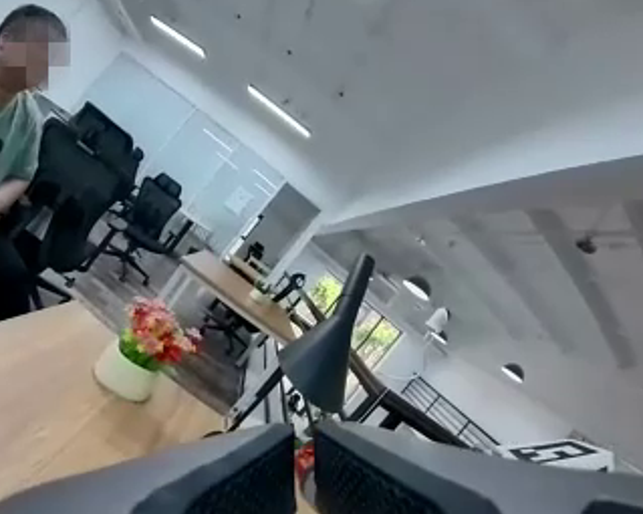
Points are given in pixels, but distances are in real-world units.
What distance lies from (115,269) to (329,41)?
12.290 feet

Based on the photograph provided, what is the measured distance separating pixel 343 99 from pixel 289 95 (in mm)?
1248

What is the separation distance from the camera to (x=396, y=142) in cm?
447.0

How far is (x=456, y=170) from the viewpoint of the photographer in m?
2.148

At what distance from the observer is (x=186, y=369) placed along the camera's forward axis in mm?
2137

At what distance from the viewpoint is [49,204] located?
1147 millimetres

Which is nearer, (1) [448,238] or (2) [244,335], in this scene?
(2) [244,335]

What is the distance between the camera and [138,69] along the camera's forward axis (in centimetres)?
451.7

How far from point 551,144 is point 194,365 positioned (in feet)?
9.221

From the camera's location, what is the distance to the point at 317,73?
4.328 meters

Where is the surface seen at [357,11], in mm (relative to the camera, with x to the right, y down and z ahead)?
(422, -2656, 2791)

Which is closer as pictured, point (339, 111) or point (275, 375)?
point (275, 375)

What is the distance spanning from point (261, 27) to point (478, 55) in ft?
11.024

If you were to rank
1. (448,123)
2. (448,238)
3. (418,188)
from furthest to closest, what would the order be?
(448,238), (448,123), (418,188)

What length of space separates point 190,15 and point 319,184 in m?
3.997

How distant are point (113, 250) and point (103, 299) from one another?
81.3cm

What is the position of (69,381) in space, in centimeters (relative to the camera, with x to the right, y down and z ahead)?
(-44.1, 21.9, 41.2)

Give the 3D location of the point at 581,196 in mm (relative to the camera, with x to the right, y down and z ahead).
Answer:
(1112, -265, 1084)

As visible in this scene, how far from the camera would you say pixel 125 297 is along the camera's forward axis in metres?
2.384

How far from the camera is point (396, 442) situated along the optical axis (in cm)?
8.5

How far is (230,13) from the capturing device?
4.050 metres

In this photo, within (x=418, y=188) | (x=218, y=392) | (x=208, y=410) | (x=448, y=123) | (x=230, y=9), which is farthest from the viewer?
(x=230, y=9)

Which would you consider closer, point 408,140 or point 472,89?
point 472,89
